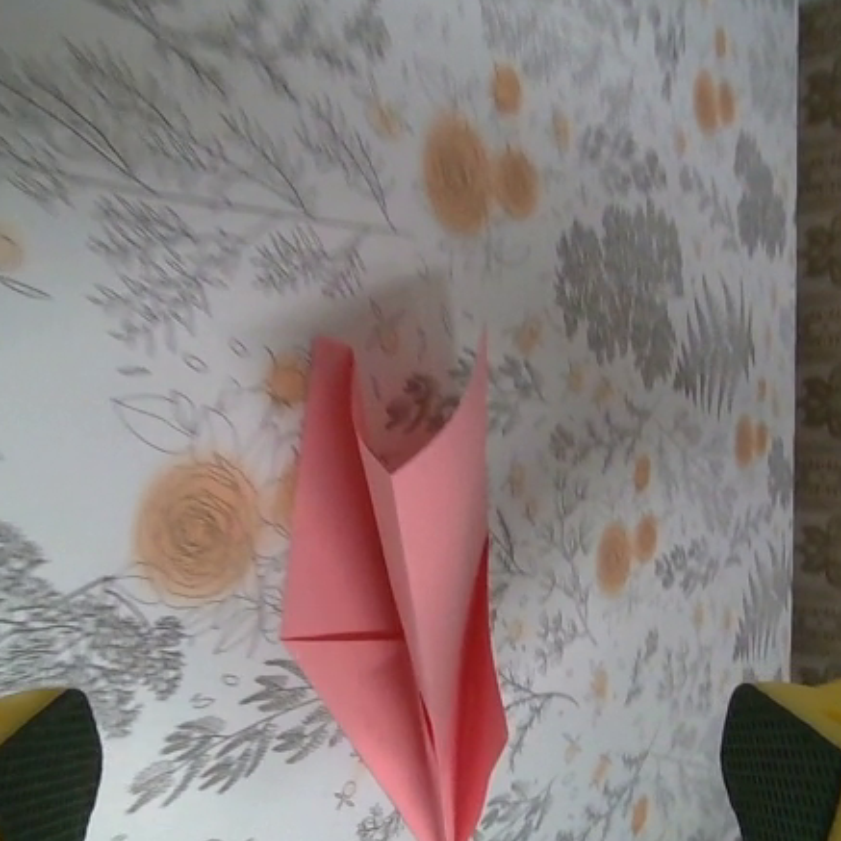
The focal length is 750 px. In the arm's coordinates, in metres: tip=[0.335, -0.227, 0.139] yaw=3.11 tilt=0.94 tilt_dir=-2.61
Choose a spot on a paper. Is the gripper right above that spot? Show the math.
Paper: at (385, 616)
Where the gripper would land: (12, 595)
Offset right in the picture ≈ 0.127 m
Offset up in the picture ≈ -0.027 m
Picture right, in the arm's axes = (cos(yaw), sin(yaw)) = (cos(3.11), sin(3.11)) = (-1.000, 0.032)
Picture up, in the arm's axes = (-sin(yaw), cos(yaw)) = (-0.032, -1.000)
Move = offset right × picture right + offset up × picture up = 0.127 × (-1.000, 0.032) + (-0.027) × (-0.032, -1.000) = (-0.126, 0.031) m
New position = tip + move = (0.335, -0.227) + (-0.126, 0.031) = (0.209, -0.196) m
Distance to move = √((-0.126)² + 0.031²) = 0.130 m
Lined up (within 0.02 m)? 0.130 ≥ 0.02, so no
